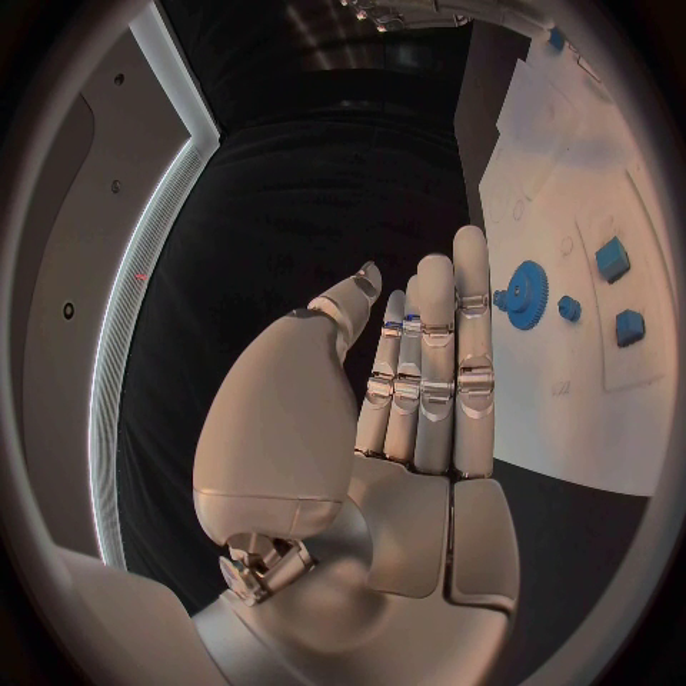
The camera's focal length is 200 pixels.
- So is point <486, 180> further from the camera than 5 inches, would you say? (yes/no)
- yes
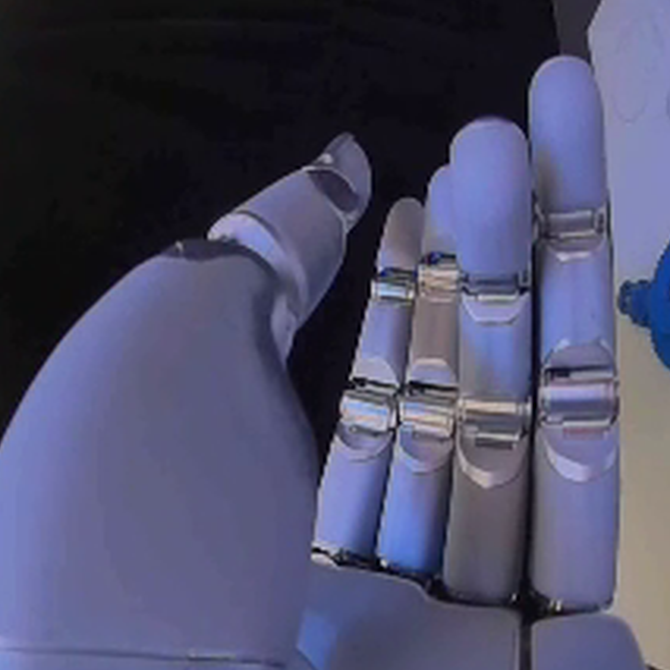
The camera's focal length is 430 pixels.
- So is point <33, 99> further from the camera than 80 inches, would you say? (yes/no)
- no
